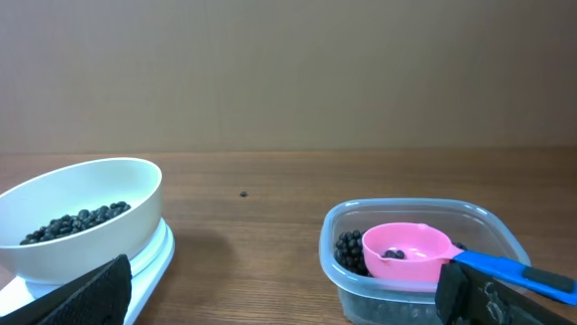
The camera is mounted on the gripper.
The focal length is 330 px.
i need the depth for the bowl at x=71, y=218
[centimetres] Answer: Looks like 37 centimetres.
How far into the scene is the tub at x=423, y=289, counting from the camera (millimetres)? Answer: I'd say 229 millimetres.
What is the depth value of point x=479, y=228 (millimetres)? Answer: That's 304 millimetres.
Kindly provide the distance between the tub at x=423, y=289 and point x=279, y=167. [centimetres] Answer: They're about 37 centimetres apart.
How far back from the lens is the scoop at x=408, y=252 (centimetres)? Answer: 31 centimetres.
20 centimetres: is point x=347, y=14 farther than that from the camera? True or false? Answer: true
